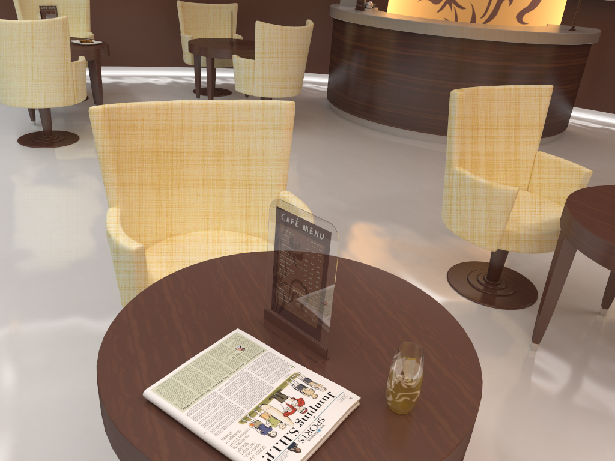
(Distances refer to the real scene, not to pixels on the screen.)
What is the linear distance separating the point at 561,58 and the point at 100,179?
425 cm

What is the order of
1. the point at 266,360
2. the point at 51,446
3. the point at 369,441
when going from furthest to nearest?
the point at 51,446, the point at 266,360, the point at 369,441

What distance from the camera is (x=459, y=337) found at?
1.32 meters

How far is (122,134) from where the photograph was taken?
1854 mm

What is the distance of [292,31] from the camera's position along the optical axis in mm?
4737

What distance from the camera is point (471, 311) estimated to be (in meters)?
2.64

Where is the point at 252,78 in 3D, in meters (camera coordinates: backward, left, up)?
(-4.92, 0.51, 1.40)

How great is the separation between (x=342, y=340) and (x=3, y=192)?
309 centimetres

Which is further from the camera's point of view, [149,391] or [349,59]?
[349,59]

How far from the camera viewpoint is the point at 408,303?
1.44m

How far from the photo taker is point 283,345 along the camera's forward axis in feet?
4.08

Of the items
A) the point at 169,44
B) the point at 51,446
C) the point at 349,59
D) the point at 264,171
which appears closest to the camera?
the point at 51,446

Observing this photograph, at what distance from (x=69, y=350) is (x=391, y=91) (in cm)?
401

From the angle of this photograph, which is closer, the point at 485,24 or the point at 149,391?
the point at 149,391

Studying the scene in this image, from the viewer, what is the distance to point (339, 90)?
5.85 m

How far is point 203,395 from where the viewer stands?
1.04m

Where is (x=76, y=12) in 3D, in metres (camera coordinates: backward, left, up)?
(-5.71, 2.48, 2.34)

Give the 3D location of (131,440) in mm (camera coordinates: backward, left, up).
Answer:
(-969, 321, -383)

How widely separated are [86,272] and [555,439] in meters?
2.24

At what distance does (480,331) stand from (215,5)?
214 inches

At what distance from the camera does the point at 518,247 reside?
2.48 meters

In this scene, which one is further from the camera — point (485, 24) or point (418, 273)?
point (485, 24)

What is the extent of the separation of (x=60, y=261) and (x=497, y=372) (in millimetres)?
2207
